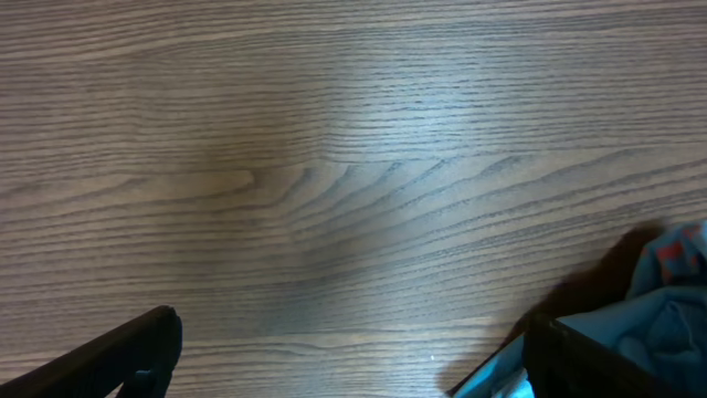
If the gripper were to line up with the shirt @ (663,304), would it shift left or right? right
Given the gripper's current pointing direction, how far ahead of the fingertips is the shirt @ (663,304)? approx. 11.1cm
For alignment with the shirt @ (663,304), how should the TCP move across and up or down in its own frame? right: 20.5cm; down: 9.4cm
